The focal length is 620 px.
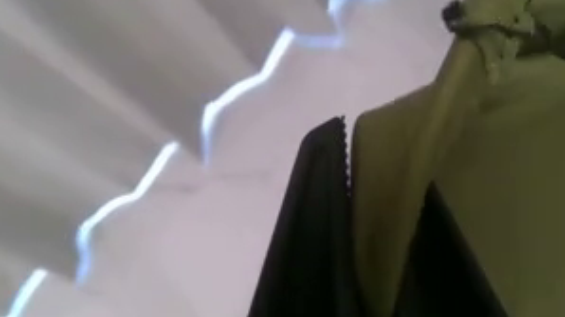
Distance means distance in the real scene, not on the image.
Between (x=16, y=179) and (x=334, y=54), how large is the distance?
0.762 meters

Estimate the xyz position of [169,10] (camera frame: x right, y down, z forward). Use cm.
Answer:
(-22.6, -29.9, 125.1)

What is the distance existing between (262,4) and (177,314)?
2.325 feet

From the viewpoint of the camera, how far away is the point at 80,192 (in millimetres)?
1435

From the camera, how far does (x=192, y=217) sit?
1420 millimetres

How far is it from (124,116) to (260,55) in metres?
0.353

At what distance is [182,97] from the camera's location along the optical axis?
1.413 meters

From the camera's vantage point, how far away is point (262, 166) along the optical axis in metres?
1.404

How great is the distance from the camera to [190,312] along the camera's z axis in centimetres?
131.4

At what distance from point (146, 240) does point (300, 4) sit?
647mm

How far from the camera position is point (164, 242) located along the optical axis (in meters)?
1.423

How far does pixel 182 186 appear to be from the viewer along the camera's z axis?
57.86 inches

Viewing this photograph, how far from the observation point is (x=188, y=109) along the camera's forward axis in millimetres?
1440

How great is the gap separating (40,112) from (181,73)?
0.312 meters

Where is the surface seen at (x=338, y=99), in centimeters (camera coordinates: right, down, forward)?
(13.0, -13.3, 139.8)

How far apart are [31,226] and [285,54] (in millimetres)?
712

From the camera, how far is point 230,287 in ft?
4.261

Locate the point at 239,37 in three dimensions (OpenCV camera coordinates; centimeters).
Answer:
(-9.4, -27.5, 140.1)
